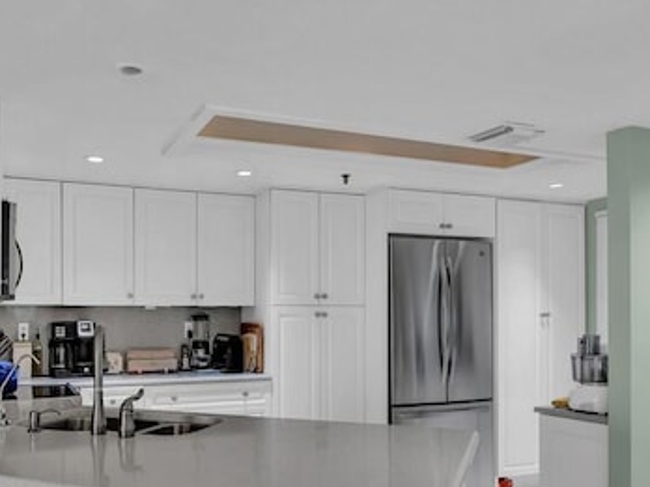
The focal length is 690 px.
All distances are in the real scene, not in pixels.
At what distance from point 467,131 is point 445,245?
164cm

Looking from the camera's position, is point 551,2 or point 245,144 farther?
point 245,144

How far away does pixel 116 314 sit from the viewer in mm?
4937

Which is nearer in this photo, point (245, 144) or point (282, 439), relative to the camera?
point (282, 439)

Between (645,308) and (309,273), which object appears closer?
(645,308)

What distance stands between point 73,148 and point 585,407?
3087 millimetres

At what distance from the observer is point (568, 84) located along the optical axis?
9.68ft

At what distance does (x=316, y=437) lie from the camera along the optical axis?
7.35 feet

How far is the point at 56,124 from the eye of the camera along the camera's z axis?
3.25 metres

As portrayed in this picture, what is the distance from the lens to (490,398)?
17.0 feet

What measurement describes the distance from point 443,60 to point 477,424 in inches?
127

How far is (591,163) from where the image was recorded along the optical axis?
14.0 feet

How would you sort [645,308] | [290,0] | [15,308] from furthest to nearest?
[15,308] > [645,308] > [290,0]

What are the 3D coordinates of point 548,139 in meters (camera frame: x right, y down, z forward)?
(1.13, -0.52, 3.77)

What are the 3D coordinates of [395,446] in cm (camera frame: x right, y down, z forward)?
(21, 63, 211)

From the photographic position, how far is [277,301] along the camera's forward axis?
4.85 m

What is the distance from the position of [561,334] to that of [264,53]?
12.8ft

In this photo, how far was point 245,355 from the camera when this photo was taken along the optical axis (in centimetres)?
497

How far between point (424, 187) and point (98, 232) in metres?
2.29

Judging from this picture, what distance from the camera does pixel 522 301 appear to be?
540cm

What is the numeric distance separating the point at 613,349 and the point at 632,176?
2.76 ft

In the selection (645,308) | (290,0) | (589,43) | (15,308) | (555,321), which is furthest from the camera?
(555,321)

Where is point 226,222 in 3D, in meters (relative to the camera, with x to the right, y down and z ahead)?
(-0.72, -0.14, 5.02)
